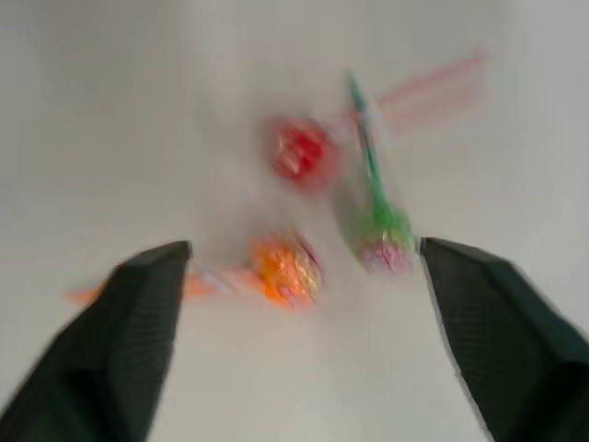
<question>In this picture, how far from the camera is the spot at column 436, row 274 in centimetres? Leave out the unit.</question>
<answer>9.6</answer>
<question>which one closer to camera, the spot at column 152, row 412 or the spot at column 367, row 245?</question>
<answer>spot at column 152, row 412</answer>
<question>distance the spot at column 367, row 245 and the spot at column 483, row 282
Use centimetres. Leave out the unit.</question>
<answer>8.5</answer>
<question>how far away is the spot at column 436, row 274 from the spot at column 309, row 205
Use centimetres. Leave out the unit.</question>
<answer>7.4</answer>
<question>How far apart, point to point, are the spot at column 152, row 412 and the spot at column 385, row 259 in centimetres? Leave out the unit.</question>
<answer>10.9</answer>
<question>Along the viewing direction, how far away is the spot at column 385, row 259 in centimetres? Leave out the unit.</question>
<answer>15.6</answer>
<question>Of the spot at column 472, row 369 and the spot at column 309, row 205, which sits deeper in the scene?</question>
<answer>spot at column 309, row 205</answer>
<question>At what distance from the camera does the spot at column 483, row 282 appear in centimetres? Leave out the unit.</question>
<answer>7.3</answer>
